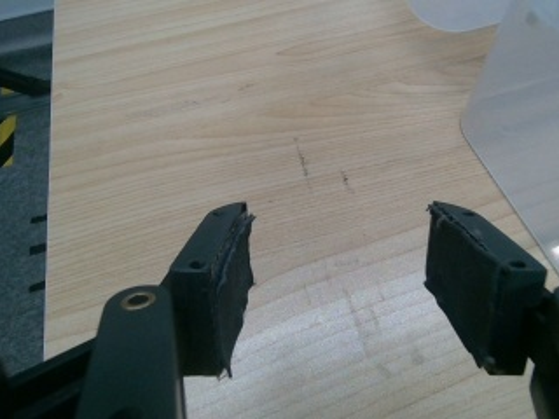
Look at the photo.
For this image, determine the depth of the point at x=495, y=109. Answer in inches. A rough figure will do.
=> Its depth is about 8 inches.
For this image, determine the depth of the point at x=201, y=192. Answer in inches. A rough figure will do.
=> Its depth is about 9 inches.
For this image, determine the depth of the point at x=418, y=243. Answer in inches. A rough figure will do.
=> Its depth is about 8 inches.
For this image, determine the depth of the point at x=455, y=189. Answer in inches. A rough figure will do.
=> Its depth is about 8 inches.
